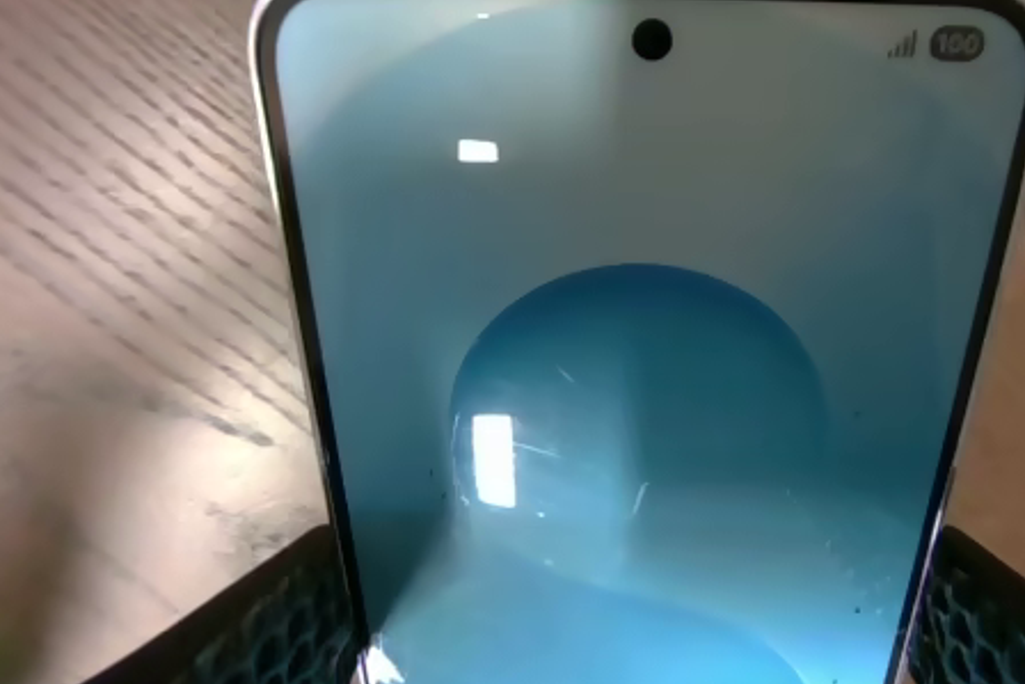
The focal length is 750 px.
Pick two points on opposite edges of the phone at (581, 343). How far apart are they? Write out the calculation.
True span ≈ 7.1 cm
Edges: (303, 343), (982, 343)
Apparent span = 982 - 303 = 679 px
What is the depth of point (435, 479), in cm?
8.4
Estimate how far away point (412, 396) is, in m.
0.080
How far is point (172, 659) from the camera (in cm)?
6.2
